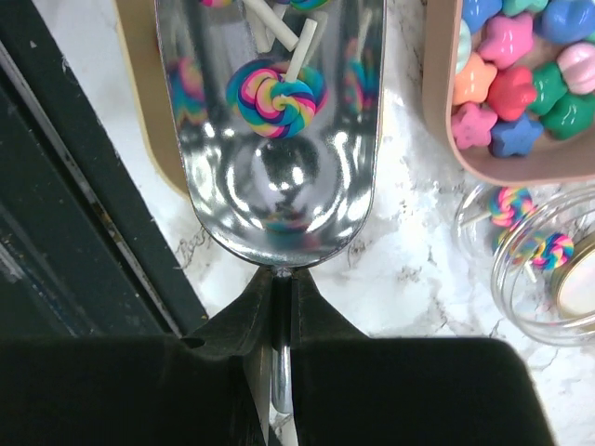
Input: Pixel (85, 189) closer than 90 mm to the lens?
Output: No
Input: Is pixel (377, 211) farther from the camera than pixel (528, 60)?
Output: Yes
Input: What's the distance from my viewpoint to pixel (502, 141)?
Output: Roughly 181 mm.
Input: From this vantage point, how far off is pixel (39, 351)?
Output: Its depth is about 34 mm.
Input: Which one is more in the foreground, pixel (381, 234) or pixel (580, 112)?
Output: The nearer one is pixel (580, 112).
Input: What's the as-the-crow-flies distance from pixel (85, 189) to pixel (502, 141)?
Output: Just about 236 mm.
